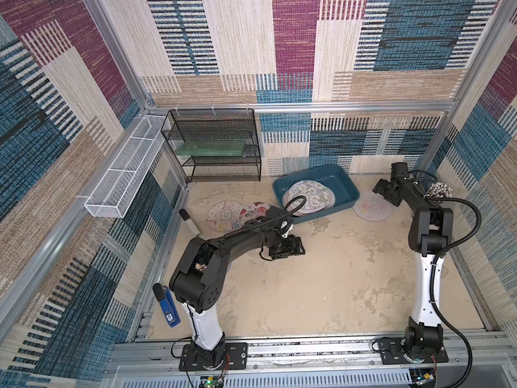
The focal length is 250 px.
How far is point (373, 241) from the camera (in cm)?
100.6
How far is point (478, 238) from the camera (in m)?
0.885
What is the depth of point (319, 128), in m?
1.072
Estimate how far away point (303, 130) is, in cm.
107.2
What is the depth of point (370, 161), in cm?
121.7
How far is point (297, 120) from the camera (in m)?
1.034
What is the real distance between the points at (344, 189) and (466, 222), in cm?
49.7
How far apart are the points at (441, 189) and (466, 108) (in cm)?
32.1
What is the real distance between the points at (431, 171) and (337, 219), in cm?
52.4
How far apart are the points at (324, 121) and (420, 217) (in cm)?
57.6
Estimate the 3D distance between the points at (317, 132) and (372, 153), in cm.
29.9
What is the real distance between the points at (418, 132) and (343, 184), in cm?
39.6
